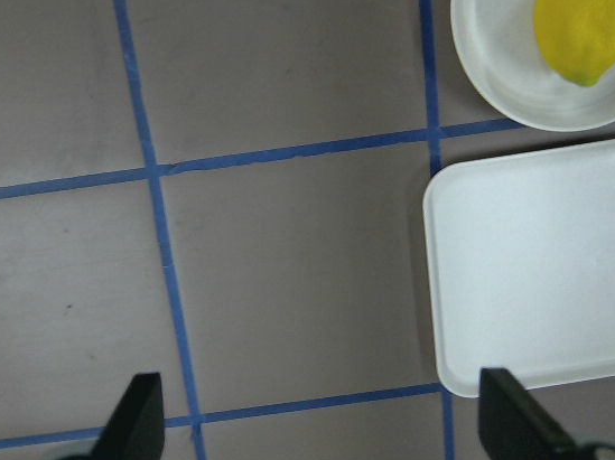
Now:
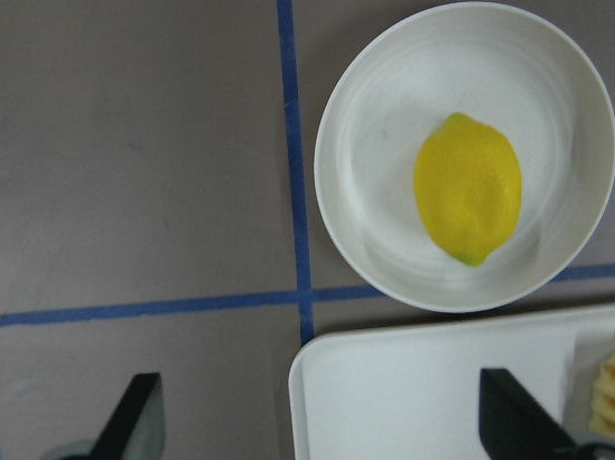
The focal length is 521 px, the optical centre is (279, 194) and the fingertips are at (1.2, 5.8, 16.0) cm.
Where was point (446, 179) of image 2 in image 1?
[572, 3]
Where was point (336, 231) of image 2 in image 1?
[468, 66]
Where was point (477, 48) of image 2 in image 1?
out of view
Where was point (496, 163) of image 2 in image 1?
out of view
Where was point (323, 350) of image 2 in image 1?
[450, 179]
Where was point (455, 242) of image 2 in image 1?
[576, 61]
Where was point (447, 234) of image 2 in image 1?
[570, 54]
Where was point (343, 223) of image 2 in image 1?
[471, 62]
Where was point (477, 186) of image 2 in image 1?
[600, 6]
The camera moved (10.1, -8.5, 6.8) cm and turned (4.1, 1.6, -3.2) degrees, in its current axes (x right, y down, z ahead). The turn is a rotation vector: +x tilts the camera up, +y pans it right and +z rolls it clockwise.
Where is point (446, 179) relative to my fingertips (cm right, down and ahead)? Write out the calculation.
Match in image 1: (572, 3)
Lens distortion: small
With the camera's turn undone = (572, 3) rotated by (-4.1, -1.6, 3.2) degrees = (556, 62)
Parallax in y = 62 − 179 = -117 px
Pixels from centre = 62 − 194 = -132 px
Depth = (focal length × move down − pixels from centre × move ahead) ÷ parallax = (521 × (-8.5) − (-132) × 6.8) ÷ (-117) = (-4428.5 − (-897.6)) ÷ (-117) = -3530.9 ÷ (-117) = 30.2 cm
Right of the camera = (x − centre x) × depth ÷ focal length = (446 − 279) × 30.2 ÷ 521 = 9.7 cm
Down from the camera = (y − centre y) × depth ÷ focal length = (179 − 194) × 30.2 ÷ 521 = -0.9 cm
From the fingertips = (right, down, depth) − fingertips = (9.7, -0.9, 30.2) − (1.2, 5.8, 16.0) = (8.5, -6.7, 14.2) cm
Would closing now pinch that exact spot? no
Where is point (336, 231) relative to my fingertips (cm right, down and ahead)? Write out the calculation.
Match in image 1: (468, 66)
Lens distortion: small
With the camera's turn undone = (468, 66) rotated by (-4.1, -1.6, 3.2) degrees = (455, 116)
Parallax in x = 455 − 336 = 119 px
Pixels from centre = 455 − 279 = 176 px
Depth = (focal length × move right − pixels from centre × move ahead) ÷ parallax = (521 × 10.1 − 176 × 6.8) ÷ 119 = (5262.1 − 1196.8) ÷ 119 = 4065.3 ÷ 119 = 34.2 cm
Right of the camera = (x − centre x) × depth ÷ focal length = (336 − 279) × 34.2 ÷ 521 = 3.7 cm
Down from the camera = (y − centre y) × depth ÷ focal length = (231 − 194) × 34.2 ÷ 521 = 2.4 cm
From the fingertips = (right, down, depth) − fingertips = (3.7, 2.4, 34.2) − (1.2, 5.8, 16.0) = (2.5, -3.4, 18.2) cm
Would closing now pinch that exact spot? no
